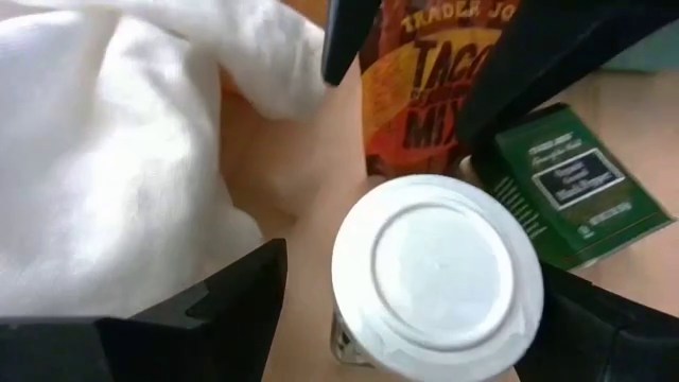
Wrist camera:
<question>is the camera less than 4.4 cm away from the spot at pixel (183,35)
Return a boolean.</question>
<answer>false</answer>
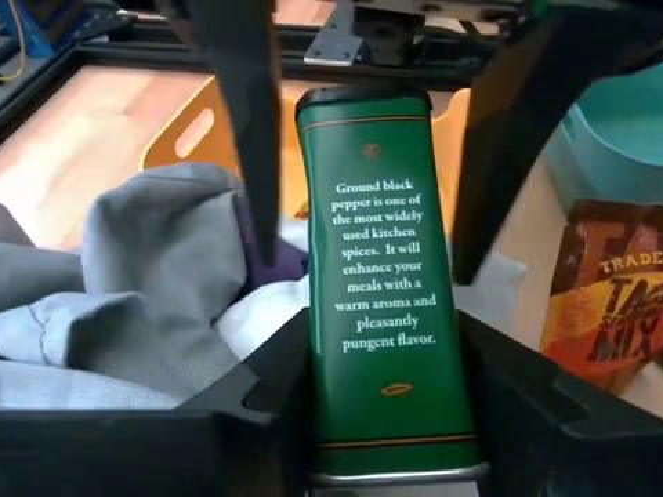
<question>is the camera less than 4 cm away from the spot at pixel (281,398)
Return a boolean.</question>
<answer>false</answer>
